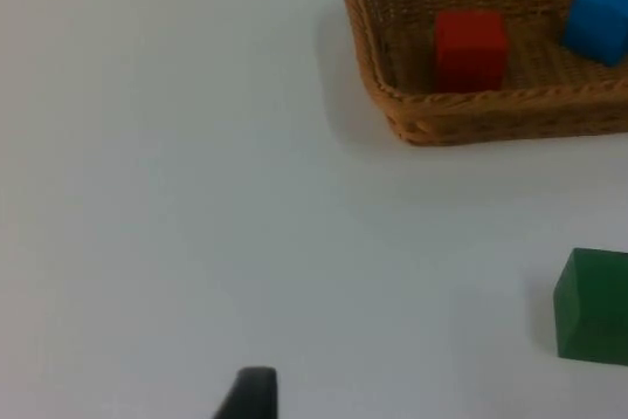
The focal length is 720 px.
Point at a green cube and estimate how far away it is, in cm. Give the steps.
Pixel: (607, 306)
Endpoints: (603, 363), (614, 252)
Apparent size = sqrt((614 - 603)^2 + (363 - 252)^2) = 112 px
True size ≈ 6.7 cm
Depth = focal length * true size / apparent size = 720 * 6.7 / 112 = 43.1 cm
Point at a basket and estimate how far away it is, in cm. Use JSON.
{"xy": [498, 110], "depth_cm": 49.5}
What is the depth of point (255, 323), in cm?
46.0
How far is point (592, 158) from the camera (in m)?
0.546
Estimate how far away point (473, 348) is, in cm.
44.5
